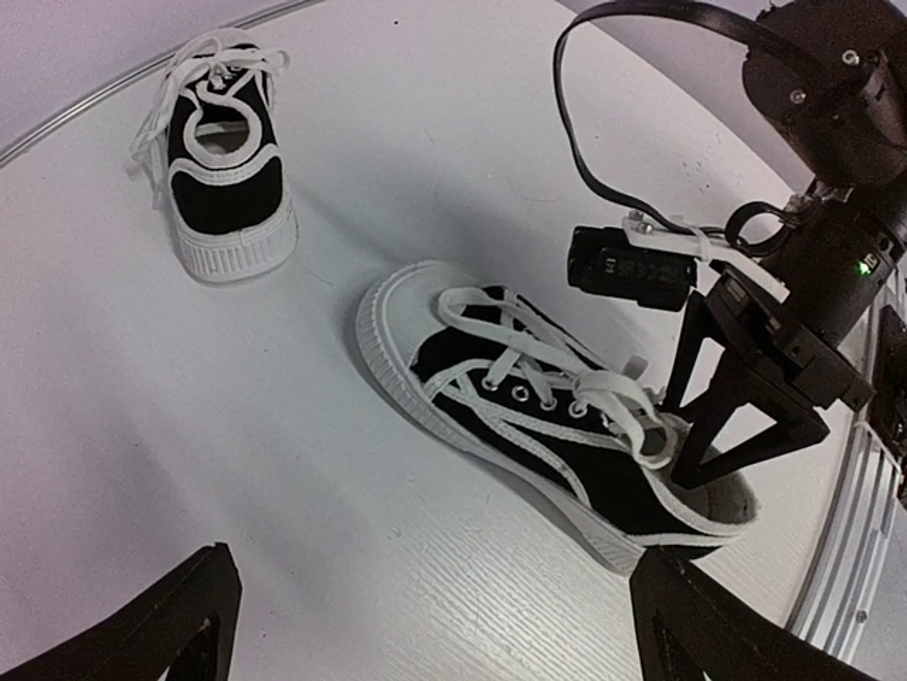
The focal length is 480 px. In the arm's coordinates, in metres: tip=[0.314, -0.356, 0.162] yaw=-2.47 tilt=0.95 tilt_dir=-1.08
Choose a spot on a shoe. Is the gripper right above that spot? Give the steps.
Shoe: pixel (464, 353)
Where the gripper would land: (371, 568)
Error right in the picture ≈ 0.038 m
Error up in the picture ≈ 0.107 m
Picture right, in the arm's axes = (cos(yaw), sin(yaw)) = (cos(-2.47), sin(-2.47)) = (-0.783, -0.622)
Picture up, in the arm's axes = (-sin(yaw), cos(yaw)) = (0.622, -0.783)
Move = error right × picture right + error up × picture up = 0.038 × (-0.783, -0.622) + 0.107 × (0.622, -0.783) = (0.037, -0.107) m
Goal = tip + move = (0.314, -0.356) + (0.037, -0.107) = (0.351, -0.463) m
Distance to move = √(0.037² + (-0.107)²) = 0.113 m
Lined up (within 0.02 m)? 0.113 ≥ 0.02, so no
